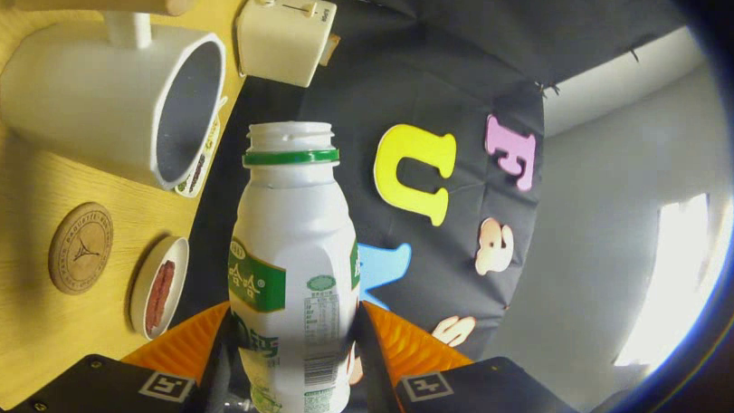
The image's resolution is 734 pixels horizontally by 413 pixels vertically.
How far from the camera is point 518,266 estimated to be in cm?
127.2

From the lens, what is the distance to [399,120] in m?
1.01

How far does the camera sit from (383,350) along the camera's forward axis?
0.10 meters

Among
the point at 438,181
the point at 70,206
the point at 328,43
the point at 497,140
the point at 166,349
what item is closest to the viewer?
the point at 166,349

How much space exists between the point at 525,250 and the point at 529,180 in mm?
379

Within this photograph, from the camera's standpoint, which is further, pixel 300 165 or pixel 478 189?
pixel 478 189

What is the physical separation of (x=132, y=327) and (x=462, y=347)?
124.3 centimetres

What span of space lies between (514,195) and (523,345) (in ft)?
3.68

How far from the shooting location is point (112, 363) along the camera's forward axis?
2.09 inches

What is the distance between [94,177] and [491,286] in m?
1.36

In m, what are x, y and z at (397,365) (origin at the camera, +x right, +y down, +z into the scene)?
(0.014, 0.063, 0.090)

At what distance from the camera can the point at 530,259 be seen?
1.57m

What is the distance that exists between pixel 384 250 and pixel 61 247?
88.7cm

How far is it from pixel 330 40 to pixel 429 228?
76.0cm

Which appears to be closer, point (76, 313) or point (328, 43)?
point (76, 313)

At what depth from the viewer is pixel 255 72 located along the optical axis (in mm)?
571

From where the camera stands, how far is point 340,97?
0.93 m

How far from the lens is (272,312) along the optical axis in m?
0.10

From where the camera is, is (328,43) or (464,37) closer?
(328,43)

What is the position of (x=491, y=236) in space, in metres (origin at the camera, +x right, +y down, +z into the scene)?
(0.538, 0.151, 1.184)

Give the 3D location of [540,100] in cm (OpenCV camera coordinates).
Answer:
(107.4, -67.1, 143.1)

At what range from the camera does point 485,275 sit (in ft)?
3.85

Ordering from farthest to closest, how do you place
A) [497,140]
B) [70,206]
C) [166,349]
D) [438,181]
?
[497,140], [438,181], [70,206], [166,349]
